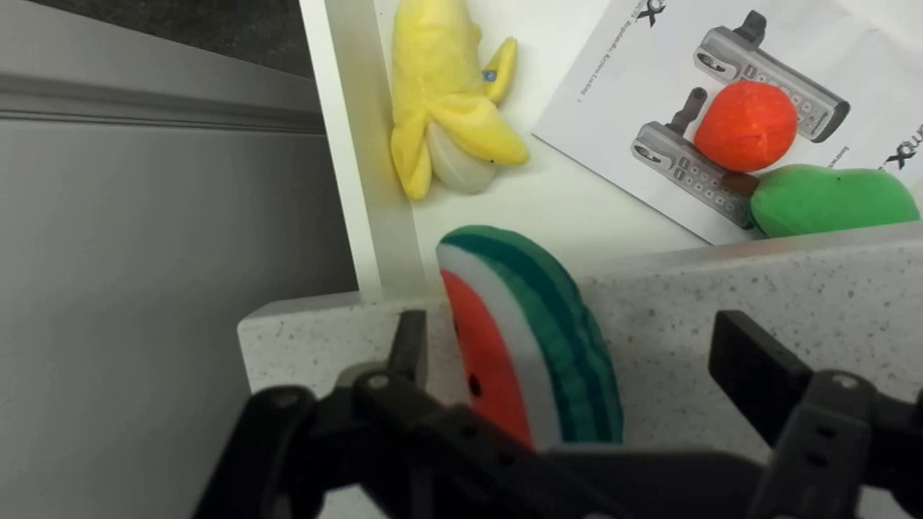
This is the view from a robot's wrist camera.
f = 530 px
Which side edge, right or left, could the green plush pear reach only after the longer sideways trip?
Left
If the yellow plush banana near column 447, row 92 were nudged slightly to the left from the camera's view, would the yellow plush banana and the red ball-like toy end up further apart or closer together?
Further apart
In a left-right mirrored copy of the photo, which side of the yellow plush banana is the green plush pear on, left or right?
Left
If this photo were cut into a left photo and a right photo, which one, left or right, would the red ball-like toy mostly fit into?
Right
